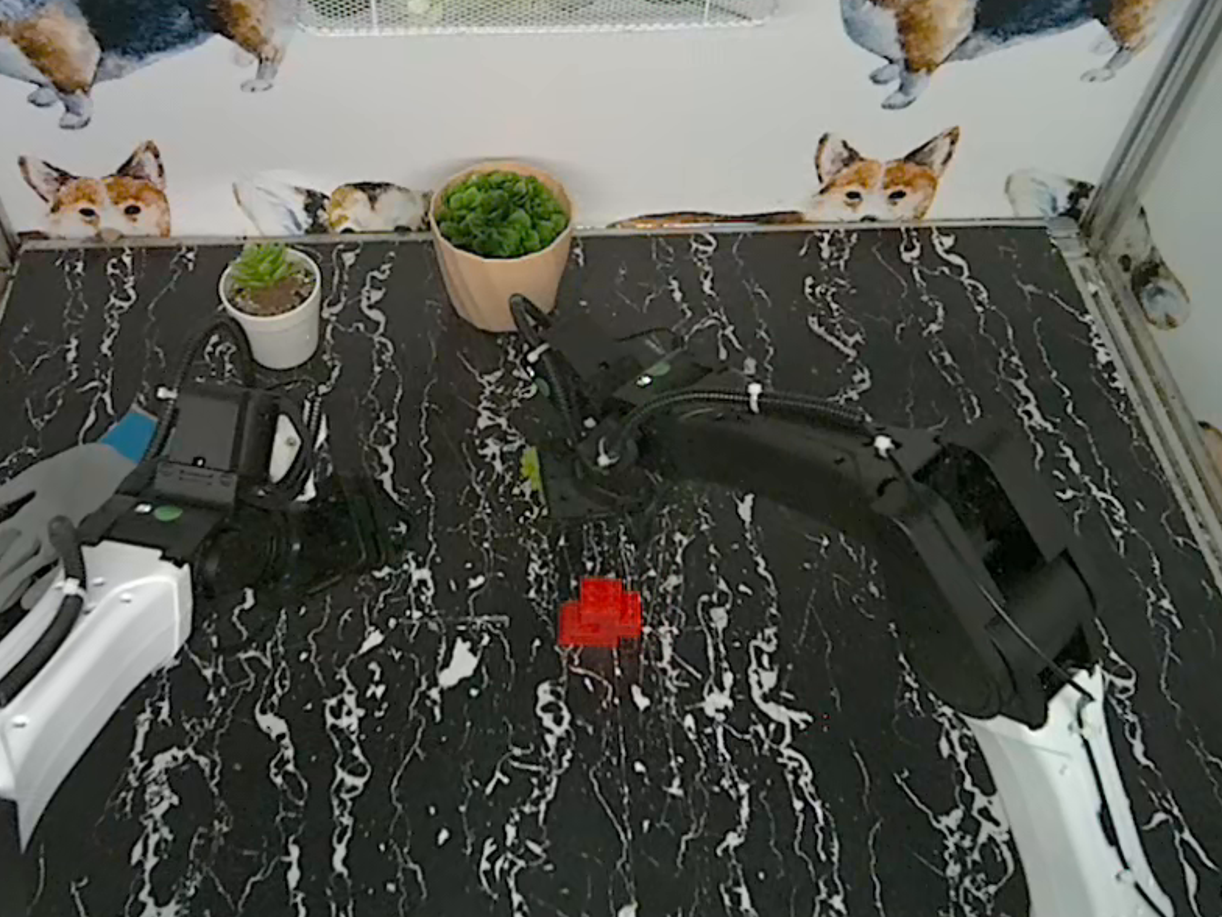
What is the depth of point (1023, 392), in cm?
111.5
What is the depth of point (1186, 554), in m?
0.998
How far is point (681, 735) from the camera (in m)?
0.900
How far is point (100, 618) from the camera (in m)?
0.559
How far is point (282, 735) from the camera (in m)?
0.901
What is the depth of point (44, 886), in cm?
83.2
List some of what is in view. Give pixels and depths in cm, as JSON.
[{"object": "red lego brick", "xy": [605, 613], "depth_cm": 91.2}, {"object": "beige plant pot", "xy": [501, 228], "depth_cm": 109.2}, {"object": "small white plant pot", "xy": [276, 289], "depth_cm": 109.2}]
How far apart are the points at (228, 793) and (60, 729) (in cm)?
40.5
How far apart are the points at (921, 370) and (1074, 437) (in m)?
0.147
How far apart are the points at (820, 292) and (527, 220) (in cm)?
32.4
